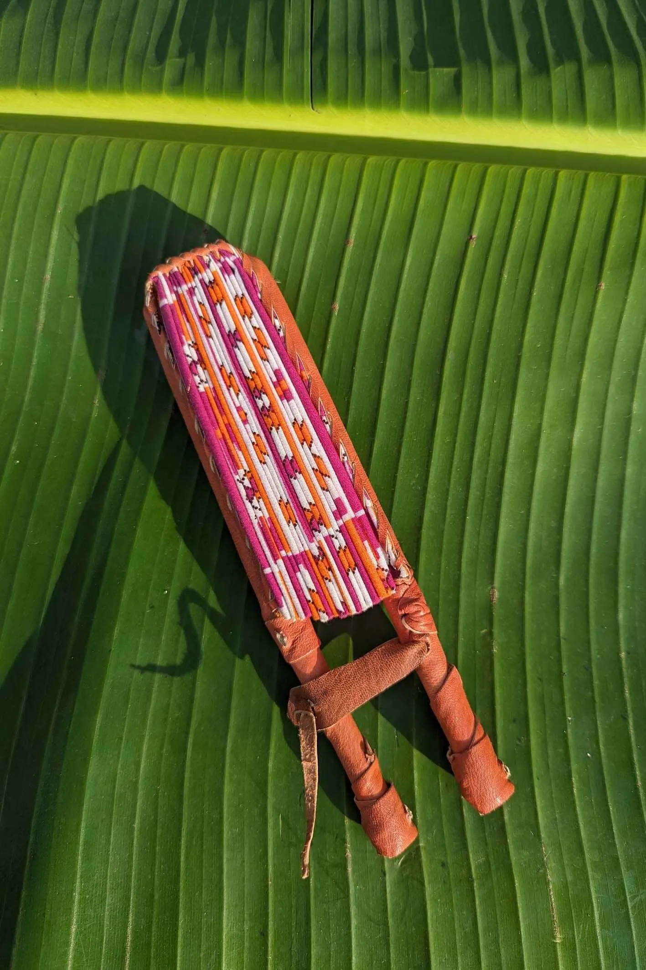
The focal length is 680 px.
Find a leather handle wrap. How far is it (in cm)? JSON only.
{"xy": [347, 748], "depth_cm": 29.9}
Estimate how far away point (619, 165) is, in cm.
32.8
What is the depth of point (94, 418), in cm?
34.3
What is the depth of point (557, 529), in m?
0.33
